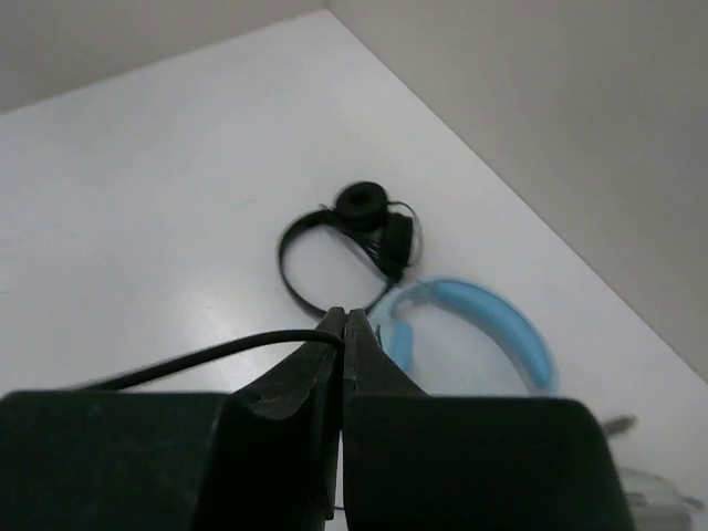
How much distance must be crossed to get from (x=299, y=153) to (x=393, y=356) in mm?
345

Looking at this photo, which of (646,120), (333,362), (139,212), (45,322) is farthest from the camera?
(139,212)

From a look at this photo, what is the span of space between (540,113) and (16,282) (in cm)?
63.3

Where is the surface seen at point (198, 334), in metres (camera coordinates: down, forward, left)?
(0.079, 0.474, 0.181)

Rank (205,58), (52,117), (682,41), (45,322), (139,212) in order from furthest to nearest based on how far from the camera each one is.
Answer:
(205,58) → (52,117) → (139,212) → (45,322) → (682,41)

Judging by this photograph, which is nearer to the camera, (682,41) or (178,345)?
(682,41)

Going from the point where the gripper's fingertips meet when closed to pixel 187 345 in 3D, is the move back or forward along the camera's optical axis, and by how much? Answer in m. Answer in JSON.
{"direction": "forward", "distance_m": 0.319}

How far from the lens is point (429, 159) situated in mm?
627

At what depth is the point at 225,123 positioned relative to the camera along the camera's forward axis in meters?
0.62

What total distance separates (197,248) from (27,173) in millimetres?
248

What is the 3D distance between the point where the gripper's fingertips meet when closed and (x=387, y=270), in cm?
36.2

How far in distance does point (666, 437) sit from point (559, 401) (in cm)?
57.3

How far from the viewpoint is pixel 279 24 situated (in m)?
0.73

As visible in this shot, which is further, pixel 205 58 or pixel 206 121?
pixel 205 58

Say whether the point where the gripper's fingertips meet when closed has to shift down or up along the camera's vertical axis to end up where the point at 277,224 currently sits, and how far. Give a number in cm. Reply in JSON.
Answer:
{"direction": "up", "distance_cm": 6.8}

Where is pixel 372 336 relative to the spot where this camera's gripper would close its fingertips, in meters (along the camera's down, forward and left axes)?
(0.000, -0.036, -0.008)

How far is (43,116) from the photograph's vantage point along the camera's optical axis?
1.933ft

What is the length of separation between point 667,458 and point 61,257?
0.71 meters

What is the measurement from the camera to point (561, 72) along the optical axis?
18.46 inches

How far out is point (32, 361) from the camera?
443mm

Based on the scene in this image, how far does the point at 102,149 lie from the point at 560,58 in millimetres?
575

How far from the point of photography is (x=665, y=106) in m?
0.40

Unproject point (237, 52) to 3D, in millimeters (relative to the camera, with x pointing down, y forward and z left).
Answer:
(-336, 690, 202)

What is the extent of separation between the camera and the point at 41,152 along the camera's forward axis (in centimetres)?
56.2

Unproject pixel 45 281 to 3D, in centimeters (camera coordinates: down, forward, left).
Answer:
(2.2, 48.4, 35.8)

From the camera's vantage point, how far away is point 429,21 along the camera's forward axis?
589 millimetres
